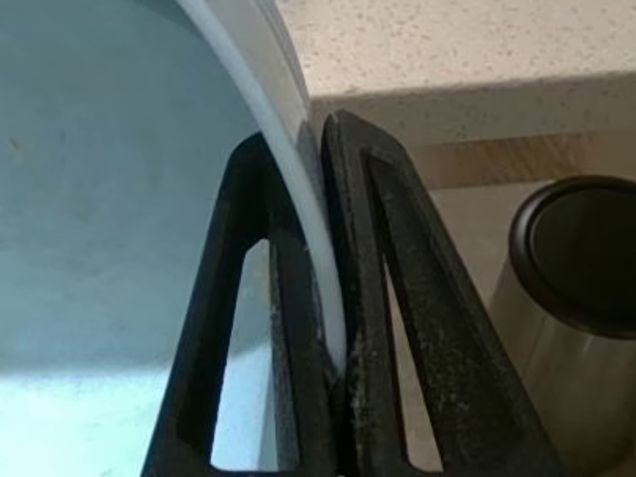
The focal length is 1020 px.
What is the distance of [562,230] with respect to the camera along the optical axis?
1.073 metres

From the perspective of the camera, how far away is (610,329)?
1004 millimetres

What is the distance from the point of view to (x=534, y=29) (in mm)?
468

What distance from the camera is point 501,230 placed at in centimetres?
142.0

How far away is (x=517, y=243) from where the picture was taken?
1062 millimetres
